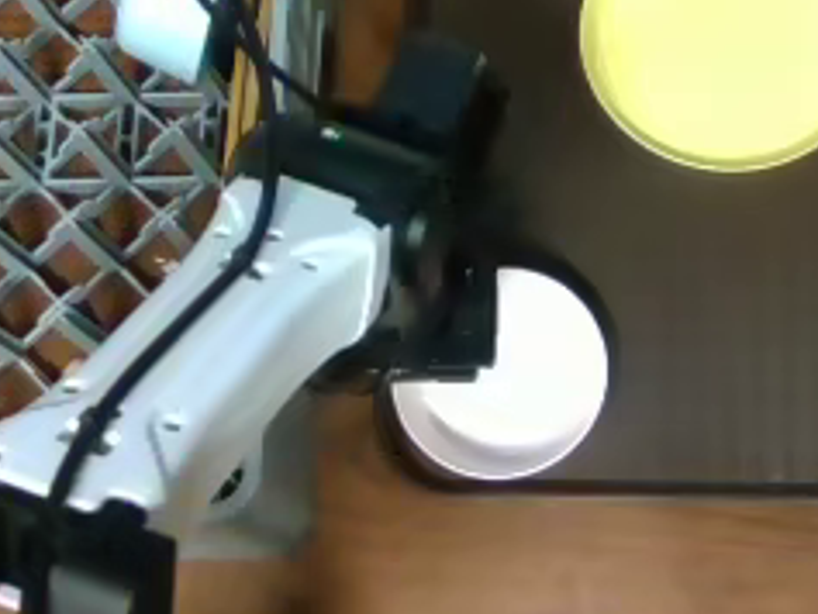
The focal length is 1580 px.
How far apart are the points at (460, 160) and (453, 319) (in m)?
0.109
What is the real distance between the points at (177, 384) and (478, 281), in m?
0.301
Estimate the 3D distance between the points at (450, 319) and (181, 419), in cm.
30.1
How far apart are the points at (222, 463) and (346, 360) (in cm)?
25.3
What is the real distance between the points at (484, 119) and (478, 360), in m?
0.131
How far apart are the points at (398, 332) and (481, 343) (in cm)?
5.9
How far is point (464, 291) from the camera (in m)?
0.789
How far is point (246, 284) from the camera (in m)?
0.543
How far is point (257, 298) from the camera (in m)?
0.541
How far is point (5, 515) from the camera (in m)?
0.456
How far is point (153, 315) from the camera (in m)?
0.523
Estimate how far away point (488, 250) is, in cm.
79.6
